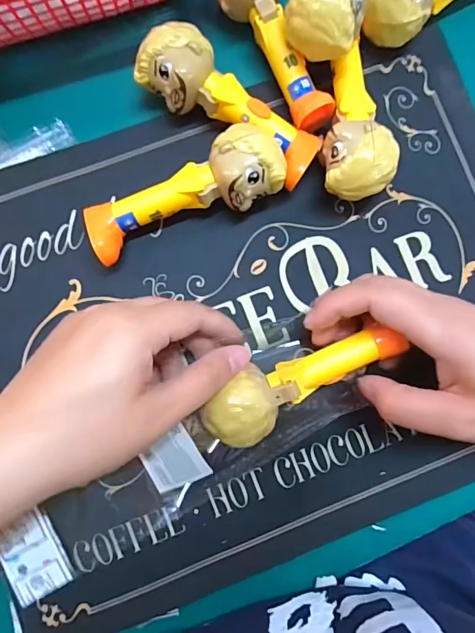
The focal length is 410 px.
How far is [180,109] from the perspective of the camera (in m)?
0.260

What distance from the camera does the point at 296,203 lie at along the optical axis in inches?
10.80

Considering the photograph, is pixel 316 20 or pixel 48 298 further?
pixel 48 298

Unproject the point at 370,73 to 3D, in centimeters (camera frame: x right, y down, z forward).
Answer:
(9.2, -16.7, 28.6)

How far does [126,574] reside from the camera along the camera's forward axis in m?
0.251

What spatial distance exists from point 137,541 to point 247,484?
75mm

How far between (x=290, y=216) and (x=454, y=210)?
0.362 feet

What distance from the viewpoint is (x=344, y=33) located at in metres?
0.229

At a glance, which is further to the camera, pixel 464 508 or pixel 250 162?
pixel 464 508

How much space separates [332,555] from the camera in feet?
0.860

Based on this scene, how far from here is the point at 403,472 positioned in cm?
26.4

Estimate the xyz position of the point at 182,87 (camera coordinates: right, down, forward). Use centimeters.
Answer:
(-3.3, -13.5, 24.4)

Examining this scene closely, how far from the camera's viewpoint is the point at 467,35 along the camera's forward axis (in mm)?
422

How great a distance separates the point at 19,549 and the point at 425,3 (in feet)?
1.321

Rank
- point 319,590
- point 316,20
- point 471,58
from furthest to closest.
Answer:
point 471,58 → point 319,590 → point 316,20

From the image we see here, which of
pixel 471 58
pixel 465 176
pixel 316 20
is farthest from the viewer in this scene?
pixel 471 58

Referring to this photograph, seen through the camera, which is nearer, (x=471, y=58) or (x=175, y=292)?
(x=175, y=292)

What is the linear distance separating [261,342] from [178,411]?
8.7 centimetres

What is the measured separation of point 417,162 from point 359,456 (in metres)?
0.200

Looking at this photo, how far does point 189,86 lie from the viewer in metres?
0.246

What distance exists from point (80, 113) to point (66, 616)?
32.0cm

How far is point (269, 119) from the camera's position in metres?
0.254

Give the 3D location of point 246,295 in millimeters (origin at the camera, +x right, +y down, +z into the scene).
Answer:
(6, -14, 270)
